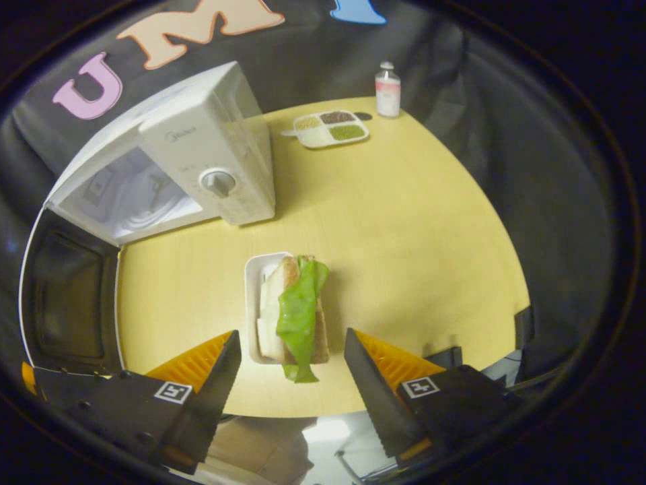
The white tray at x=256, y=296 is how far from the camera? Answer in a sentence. Its depth is about 27.2 centimetres.
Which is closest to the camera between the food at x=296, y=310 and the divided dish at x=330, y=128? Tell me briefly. Should be the food.
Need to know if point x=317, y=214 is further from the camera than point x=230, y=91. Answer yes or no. yes
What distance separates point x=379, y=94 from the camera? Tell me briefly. Somewhere near 38.9 centimetres.
